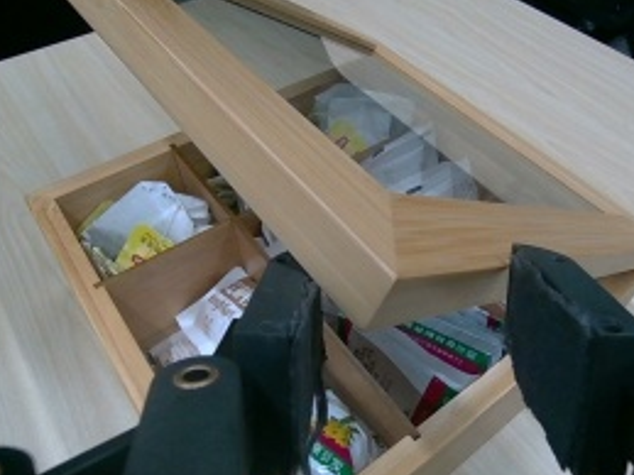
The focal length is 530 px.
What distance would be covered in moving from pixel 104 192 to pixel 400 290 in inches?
10.08

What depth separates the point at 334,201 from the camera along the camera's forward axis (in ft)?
0.312

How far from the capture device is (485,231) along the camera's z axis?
127mm

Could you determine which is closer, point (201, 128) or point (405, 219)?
point (405, 219)

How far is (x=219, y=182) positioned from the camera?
0.312 m

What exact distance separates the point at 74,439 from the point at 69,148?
0.781 feet

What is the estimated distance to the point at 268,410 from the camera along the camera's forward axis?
7.1 cm

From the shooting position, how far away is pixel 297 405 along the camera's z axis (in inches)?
2.79

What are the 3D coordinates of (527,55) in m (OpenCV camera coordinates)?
(0.205, -0.177, 0.501)

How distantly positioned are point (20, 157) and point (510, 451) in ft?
1.311

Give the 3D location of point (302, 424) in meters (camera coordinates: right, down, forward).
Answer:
(-0.002, 0.026, 0.073)

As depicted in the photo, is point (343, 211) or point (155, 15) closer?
point (343, 211)

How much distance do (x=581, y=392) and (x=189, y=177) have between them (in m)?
0.273

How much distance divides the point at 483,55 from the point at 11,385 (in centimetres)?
46.0

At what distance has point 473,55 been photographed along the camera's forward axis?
50.3 cm

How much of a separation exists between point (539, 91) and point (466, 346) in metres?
0.327

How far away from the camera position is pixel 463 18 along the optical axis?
0.549 metres

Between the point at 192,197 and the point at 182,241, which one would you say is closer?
the point at 182,241

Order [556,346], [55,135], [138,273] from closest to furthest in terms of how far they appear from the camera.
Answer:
[556,346], [138,273], [55,135]

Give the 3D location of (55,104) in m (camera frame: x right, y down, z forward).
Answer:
(-0.218, -0.112, 0.469)

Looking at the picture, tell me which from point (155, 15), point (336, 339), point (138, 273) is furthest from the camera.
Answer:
point (138, 273)

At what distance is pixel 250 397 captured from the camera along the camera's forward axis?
71 millimetres

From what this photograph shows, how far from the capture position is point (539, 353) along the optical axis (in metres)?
0.079
